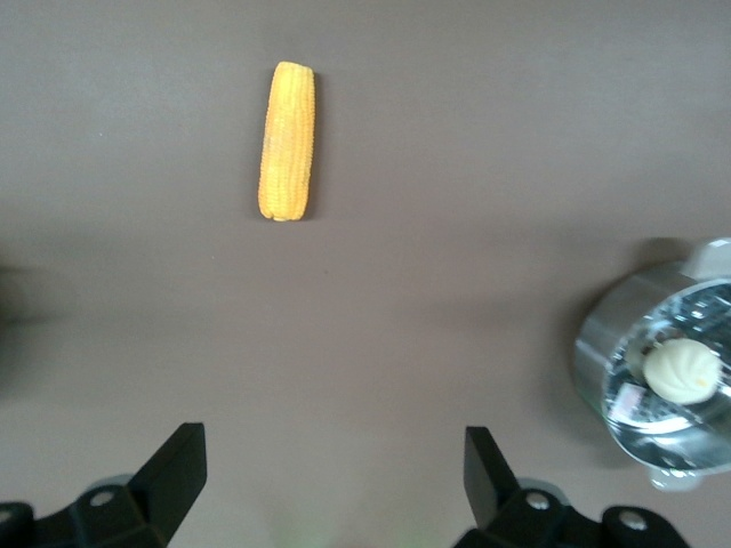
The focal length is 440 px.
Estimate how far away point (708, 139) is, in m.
0.480
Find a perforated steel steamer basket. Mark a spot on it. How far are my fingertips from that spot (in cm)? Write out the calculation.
Where the fingertips would meet: at (339, 436), depth: about 16.4 cm
Perforated steel steamer basket: at (693, 436), depth: about 56.7 cm
Ahead = object depth - fingertip depth = 56.7 - 16.4 = 40.3 cm
Right of the fingertips: about 43.2 cm
Down from the fingertips: about 14.9 cm
Total distance = sqrt(ahead^2 + right^2 + down^2) = sqrt(40.3^2 + 43.2^2 + 14.9^2) = 60.9 cm
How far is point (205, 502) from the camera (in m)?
0.615
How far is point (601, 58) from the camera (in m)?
0.455
